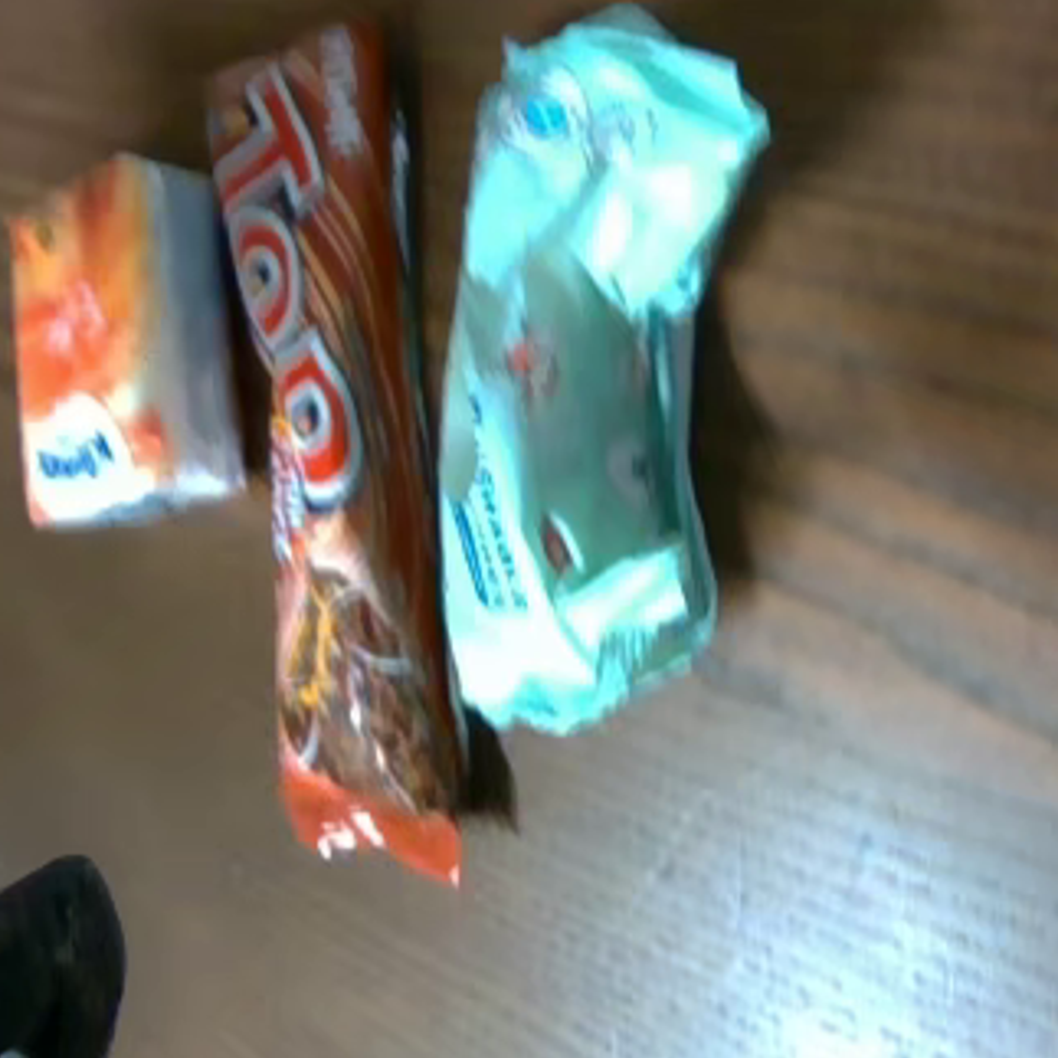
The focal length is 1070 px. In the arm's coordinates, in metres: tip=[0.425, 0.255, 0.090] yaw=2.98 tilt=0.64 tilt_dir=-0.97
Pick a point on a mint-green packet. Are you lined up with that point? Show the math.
Mint-green packet: pixel (620, 119)
Spot straight below the gripper: (886, 753)
Offset right in the image ~ -0.027 m
Offset up in the image ~ 0.095 m
Image right, in the arm's axes = (cos(yaw), sin(yaw)) = (cos(2.98), sin(2.98)) = (-0.987, 0.161)
Image up, in the arm's axes = (-sin(yaw), cos(yaw)) = (-0.161, -0.987)
Move = offset right * image right + offset up * image up = -0.027 * (-0.987, 0.161) + 0.095 * (-0.161, -0.987) = (0.011, -0.098) m
Goal = tip + move = (0.425, 0.255) + (0.011, -0.098) = (0.436, 0.157) m
Distance to move = sqrt(0.011**2 + (-0.098)**2) = 0.099 m
Lined up (within 0.02 m)? 0.099 >= 0.02, so no
